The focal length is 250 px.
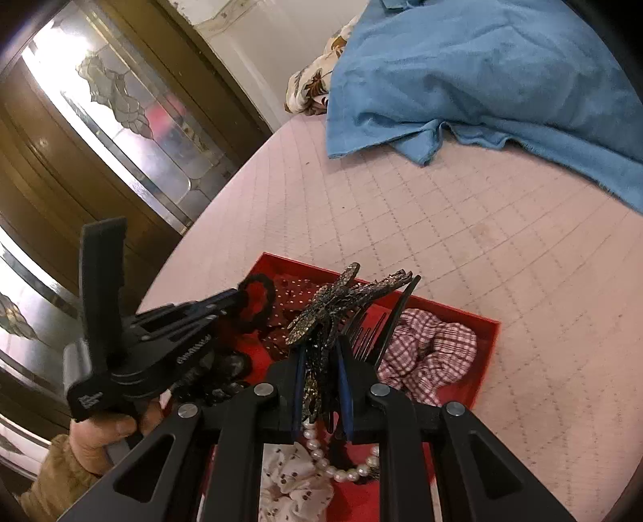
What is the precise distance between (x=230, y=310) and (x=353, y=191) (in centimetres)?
22.3

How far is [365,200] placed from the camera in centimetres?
30.7

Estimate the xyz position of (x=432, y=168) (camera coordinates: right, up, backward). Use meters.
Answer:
(0.149, 0.126, -0.293)

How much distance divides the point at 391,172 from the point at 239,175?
1.304 ft

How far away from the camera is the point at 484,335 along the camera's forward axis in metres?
0.145

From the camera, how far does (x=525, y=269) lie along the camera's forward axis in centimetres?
16.8

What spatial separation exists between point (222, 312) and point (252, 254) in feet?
0.558

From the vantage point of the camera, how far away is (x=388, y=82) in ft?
1.035

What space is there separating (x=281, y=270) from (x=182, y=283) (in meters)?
0.241

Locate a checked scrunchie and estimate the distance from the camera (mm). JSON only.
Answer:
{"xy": [434, 349], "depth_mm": 142}

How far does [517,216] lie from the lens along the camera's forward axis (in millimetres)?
199

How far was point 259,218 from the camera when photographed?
0.393m

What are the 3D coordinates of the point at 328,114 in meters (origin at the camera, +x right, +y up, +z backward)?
(0.014, 0.272, -0.401)

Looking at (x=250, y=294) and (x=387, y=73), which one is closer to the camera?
(x=250, y=294)

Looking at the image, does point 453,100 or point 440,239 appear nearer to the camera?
point 440,239

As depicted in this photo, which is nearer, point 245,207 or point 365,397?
point 365,397

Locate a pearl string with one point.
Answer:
(331,471)

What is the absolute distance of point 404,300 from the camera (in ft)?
0.469

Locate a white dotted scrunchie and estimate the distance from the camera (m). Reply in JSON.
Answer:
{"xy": [289, 482], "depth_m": 0.111}

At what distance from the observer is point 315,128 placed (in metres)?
0.504
